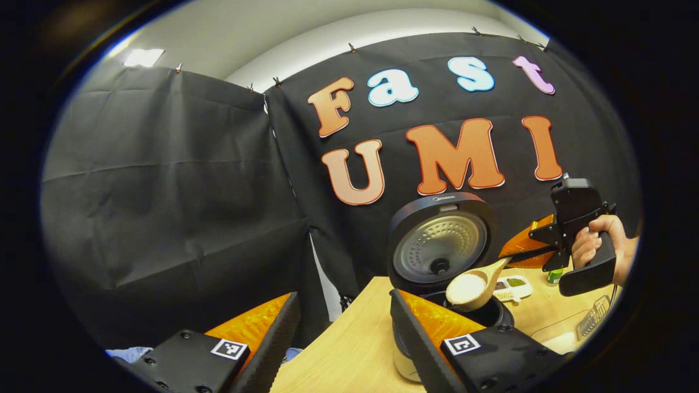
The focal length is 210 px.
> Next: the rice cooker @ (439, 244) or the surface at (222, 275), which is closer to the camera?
The rice cooker @ (439, 244) is the nearer one.
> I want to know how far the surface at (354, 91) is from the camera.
Approximately 34.2 inches.
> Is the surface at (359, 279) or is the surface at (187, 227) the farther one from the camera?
That would be the surface at (359, 279).
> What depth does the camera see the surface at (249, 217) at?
Somewhere near 29.8 inches.
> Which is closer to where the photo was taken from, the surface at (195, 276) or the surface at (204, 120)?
Pretty sure it's the surface at (195, 276).
